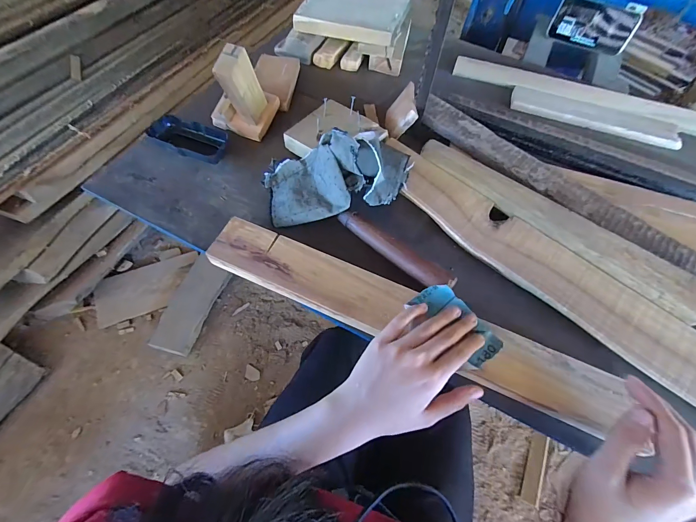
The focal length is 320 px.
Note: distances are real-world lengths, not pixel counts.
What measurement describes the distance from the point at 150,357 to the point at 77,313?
1.055ft

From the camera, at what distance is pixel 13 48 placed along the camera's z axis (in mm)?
932

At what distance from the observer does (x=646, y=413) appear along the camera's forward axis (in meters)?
0.253

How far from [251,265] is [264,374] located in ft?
2.545

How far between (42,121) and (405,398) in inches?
51.41

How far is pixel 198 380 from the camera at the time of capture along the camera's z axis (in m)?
1.006

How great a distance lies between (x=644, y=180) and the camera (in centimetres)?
46.8

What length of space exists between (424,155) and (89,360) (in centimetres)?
119.6

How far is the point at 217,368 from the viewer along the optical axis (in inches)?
40.42

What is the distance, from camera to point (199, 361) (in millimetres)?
1032

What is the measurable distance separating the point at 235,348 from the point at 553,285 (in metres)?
0.948

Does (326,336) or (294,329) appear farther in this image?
(294,329)

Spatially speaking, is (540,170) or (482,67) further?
(482,67)

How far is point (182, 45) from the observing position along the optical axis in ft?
4.159

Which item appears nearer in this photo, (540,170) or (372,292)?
(372,292)

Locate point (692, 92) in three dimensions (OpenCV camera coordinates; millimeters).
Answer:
(1015, -495, 954)

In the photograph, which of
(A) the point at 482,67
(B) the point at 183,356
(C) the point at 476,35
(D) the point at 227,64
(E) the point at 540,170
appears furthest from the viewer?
(B) the point at 183,356

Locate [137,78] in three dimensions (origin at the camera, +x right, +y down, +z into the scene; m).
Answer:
(-0.743, -0.646, 1.147)

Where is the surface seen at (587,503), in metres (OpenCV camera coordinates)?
(0.192, 0.194, 0.259)

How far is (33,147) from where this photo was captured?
0.964m

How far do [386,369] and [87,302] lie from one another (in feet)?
3.897

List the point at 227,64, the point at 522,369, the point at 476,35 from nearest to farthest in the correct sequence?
the point at 522,369 → the point at 227,64 → the point at 476,35

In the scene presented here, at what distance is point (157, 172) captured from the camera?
43.9cm
